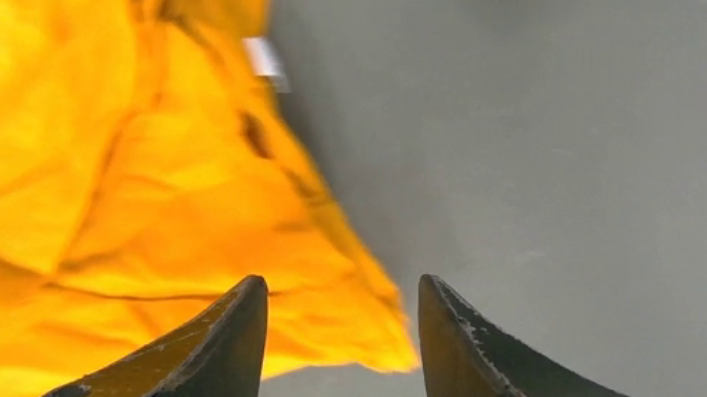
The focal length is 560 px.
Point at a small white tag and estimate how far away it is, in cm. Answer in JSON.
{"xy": [264, 60], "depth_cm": 20.6}
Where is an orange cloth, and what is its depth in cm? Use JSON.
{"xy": [103, 167], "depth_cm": 20.9}
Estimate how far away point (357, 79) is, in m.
0.22
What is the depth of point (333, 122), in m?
0.22
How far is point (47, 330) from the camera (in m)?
0.22
